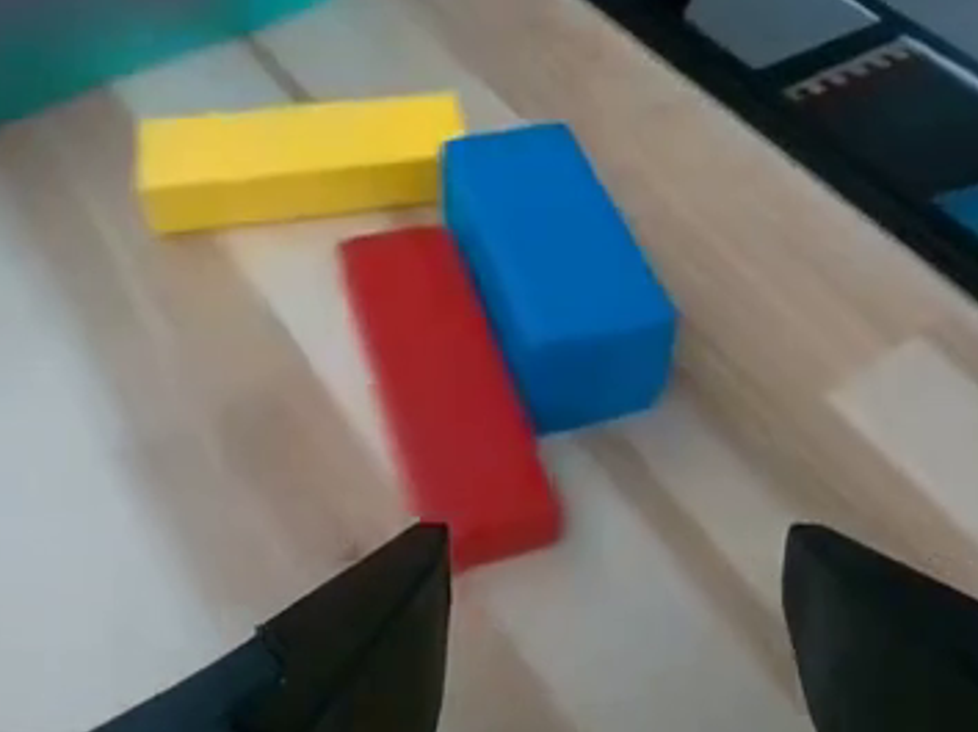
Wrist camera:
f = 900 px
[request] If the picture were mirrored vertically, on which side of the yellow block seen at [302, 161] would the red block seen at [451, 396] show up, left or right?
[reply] right
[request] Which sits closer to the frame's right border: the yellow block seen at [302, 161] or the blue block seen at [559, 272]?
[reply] the blue block
